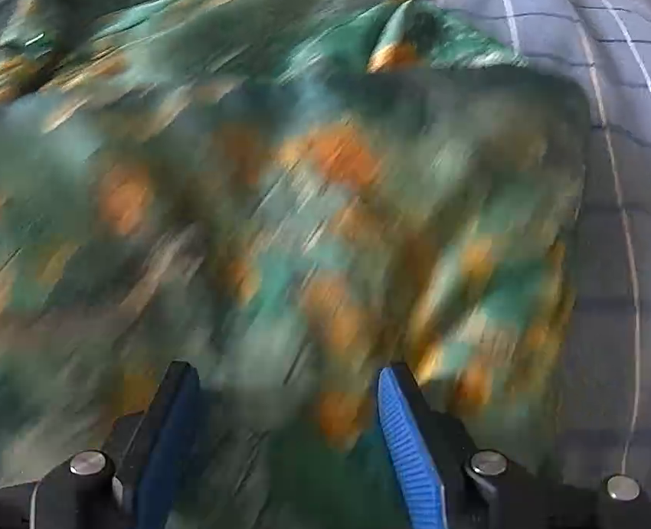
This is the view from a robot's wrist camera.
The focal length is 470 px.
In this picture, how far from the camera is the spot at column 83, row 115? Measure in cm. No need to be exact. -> 16 centimeters
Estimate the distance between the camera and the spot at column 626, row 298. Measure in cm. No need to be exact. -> 16 centimeters
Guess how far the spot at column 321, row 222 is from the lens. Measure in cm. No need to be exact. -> 13 centimeters
